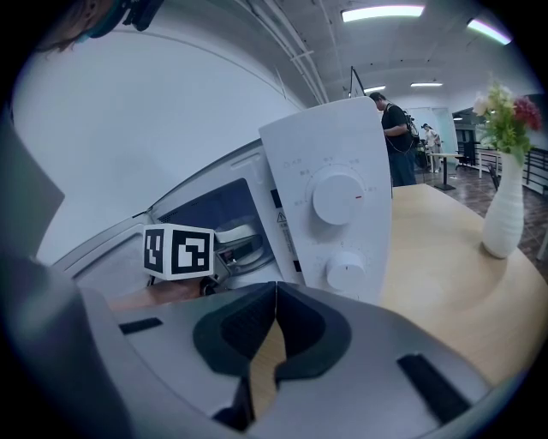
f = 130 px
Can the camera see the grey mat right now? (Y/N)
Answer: N
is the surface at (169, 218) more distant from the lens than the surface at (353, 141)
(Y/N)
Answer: Y
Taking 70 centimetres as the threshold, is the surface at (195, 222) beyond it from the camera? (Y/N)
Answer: N
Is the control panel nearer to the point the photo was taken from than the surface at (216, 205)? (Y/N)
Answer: Y
